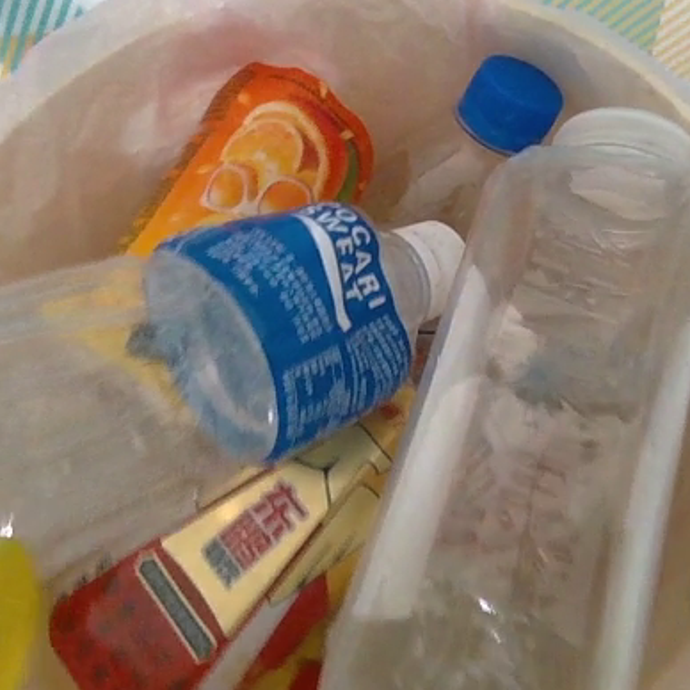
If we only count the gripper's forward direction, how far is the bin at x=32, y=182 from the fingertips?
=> 155 millimetres
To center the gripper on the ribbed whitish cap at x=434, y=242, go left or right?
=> Right
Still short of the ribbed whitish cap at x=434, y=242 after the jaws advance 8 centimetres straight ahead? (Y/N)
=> Y
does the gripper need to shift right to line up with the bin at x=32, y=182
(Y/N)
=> N
